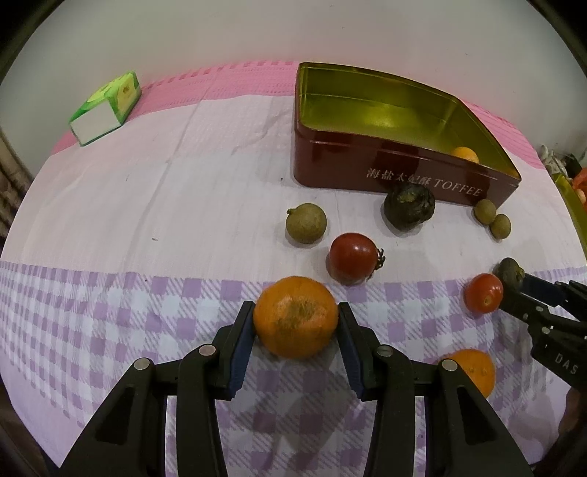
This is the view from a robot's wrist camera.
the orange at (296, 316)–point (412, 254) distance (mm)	102
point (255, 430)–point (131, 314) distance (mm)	108
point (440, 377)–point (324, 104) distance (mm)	288
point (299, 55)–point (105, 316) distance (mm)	467
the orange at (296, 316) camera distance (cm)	10
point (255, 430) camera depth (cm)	9
